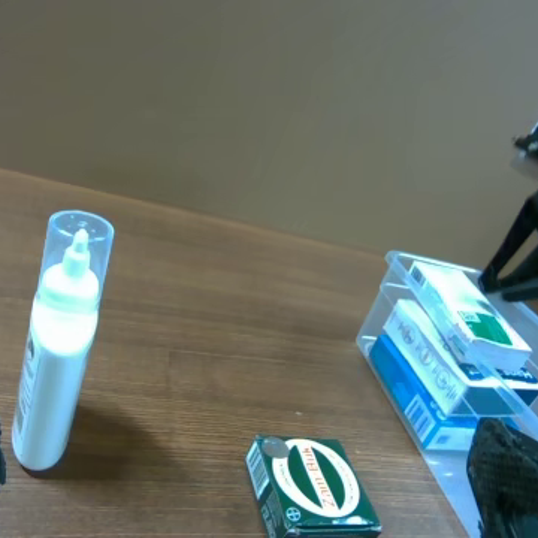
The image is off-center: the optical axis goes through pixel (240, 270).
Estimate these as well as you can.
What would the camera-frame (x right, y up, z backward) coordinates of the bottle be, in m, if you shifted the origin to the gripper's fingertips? (-0.078, 0.008, -0.124)
